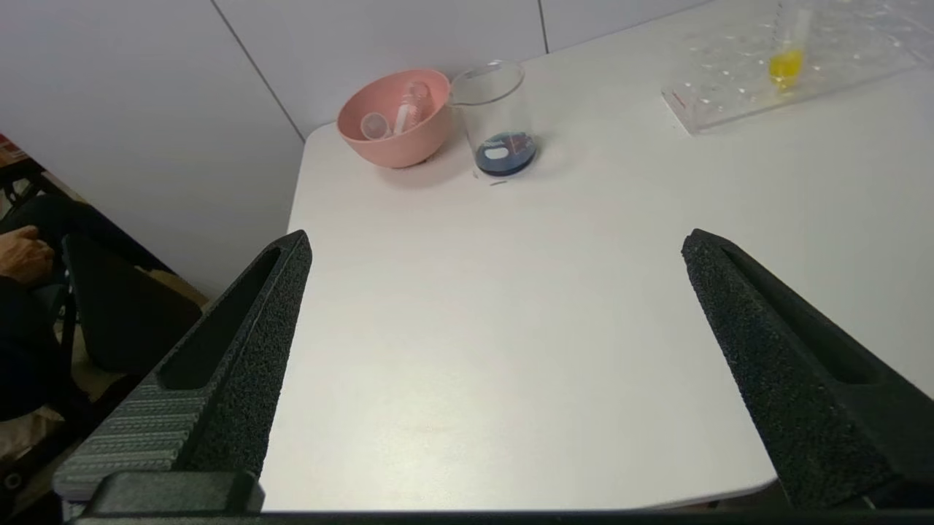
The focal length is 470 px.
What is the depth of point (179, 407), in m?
0.07
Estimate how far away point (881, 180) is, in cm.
40.4
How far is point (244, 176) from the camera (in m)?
0.80
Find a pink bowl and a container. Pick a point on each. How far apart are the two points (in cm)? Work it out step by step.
Pink bowl: pixel (398, 145), depth ~ 54.2 cm
Container: pixel (495, 117), depth ~ 52.1 cm
Difference across the image ~ 11.3 cm
Depth difference = 54.2 - 52.1 = 2.1 cm
Straight-line distance = sqrt(difference across the image**2 + depth difference**2) = sqrt(11.3**2 + 2.1**2) = 11.5 cm
